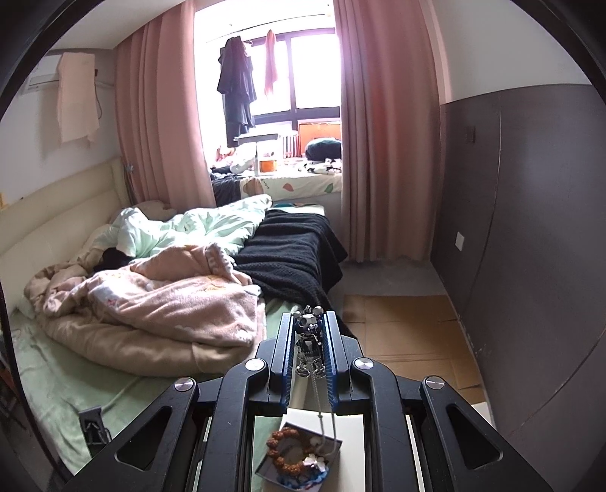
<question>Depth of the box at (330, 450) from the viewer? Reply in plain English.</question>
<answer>Approximately 291 millimetres.</answer>
